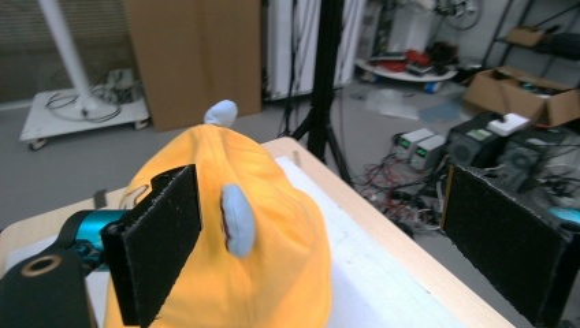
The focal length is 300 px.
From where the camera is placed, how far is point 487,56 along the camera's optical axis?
265.8 cm

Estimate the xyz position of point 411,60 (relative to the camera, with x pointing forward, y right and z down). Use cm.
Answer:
(269.6, 109.8, -93.6)

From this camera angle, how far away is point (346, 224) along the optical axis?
52.5cm

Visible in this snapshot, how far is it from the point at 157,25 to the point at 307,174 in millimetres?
1492

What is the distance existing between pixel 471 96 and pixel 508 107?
0.278 meters

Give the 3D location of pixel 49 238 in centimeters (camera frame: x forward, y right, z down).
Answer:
(47.9, -39.1, 12.2)

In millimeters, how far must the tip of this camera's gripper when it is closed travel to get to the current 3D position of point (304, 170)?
548

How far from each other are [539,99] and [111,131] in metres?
2.800

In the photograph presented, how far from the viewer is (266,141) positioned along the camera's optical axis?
1936 mm

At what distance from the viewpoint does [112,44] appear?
7.082 ft

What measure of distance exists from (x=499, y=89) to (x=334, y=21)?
5.211ft

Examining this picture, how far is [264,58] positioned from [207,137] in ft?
6.689

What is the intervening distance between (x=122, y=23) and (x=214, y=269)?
250.1 centimetres

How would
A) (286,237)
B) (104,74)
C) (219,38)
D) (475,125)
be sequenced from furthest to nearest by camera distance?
(104,74)
(219,38)
(475,125)
(286,237)

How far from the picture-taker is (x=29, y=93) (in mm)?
2135

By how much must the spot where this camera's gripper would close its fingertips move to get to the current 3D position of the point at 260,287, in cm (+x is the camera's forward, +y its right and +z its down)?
(7.5, -2.8, 7.2)

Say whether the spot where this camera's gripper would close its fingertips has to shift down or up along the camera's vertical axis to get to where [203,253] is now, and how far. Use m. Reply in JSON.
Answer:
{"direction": "down", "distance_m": 0.050}

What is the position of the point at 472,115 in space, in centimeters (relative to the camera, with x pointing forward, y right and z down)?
(236.9, 146.0, -38.5)

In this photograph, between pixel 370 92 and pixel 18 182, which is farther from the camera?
pixel 370 92

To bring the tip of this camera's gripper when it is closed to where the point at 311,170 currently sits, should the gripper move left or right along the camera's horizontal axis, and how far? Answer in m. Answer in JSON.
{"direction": "right", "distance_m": 0.037}

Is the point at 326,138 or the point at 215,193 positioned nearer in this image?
the point at 215,193

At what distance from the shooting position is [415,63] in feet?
8.809

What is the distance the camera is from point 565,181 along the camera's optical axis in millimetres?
1561

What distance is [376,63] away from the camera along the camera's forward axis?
9.187ft

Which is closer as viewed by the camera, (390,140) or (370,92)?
(390,140)

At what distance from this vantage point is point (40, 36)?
199.1 centimetres

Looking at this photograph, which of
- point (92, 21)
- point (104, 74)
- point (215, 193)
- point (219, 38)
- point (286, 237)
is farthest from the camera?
point (104, 74)
